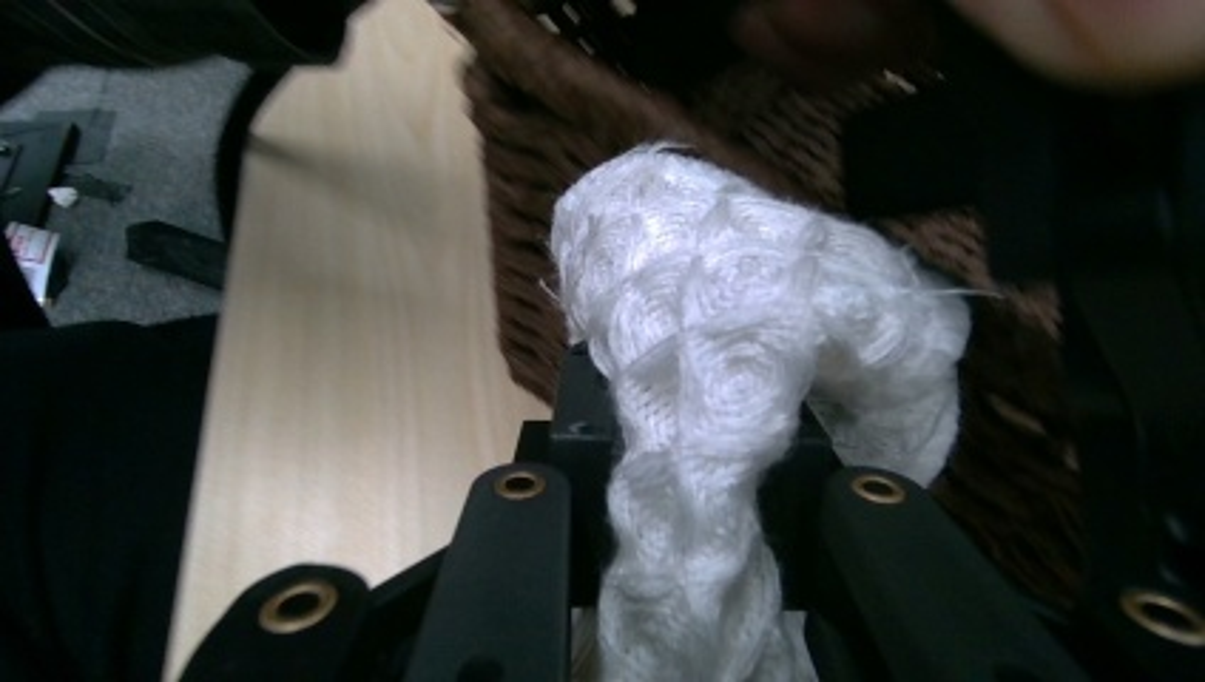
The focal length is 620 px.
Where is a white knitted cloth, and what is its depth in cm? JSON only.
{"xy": [746, 305], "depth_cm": 6.9}
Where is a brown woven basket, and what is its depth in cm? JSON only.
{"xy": [564, 112], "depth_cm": 11.0}
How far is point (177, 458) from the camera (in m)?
0.26
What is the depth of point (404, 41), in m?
0.30
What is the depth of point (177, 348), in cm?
30.9
